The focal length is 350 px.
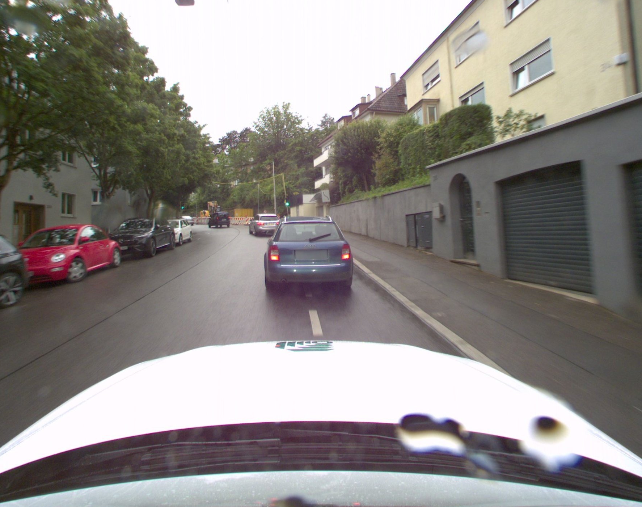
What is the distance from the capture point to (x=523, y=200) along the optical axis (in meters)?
6.86

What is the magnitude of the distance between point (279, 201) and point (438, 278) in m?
41.5

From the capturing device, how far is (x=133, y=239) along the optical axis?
12842mm

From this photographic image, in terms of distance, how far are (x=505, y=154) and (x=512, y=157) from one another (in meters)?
0.21

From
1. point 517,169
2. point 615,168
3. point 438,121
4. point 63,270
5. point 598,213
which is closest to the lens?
point 615,168

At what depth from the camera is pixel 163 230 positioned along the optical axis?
1510 cm

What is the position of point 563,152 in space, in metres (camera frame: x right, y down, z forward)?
(3.73, -1.55, 5.51)

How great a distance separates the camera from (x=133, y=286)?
295 inches

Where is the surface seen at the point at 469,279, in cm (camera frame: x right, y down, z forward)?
(294, 48, 733)

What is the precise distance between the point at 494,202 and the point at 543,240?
4.30ft

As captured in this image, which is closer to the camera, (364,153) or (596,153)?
(596,153)

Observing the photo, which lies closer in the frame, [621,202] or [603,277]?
[621,202]

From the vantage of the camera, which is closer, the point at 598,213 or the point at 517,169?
the point at 598,213

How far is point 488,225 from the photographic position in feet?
25.5

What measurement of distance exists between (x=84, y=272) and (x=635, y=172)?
11.1 metres

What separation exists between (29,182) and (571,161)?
66.7 feet

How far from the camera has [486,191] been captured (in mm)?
7692

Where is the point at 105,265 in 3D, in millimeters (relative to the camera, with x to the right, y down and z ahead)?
(-6551, 337, 10379)

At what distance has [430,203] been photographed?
10.8 meters

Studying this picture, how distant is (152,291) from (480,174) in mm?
7334

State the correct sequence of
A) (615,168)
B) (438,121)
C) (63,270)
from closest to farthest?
1. (615,168)
2. (63,270)
3. (438,121)

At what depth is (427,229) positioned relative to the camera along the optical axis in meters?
11.1

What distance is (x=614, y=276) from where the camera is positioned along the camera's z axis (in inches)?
196
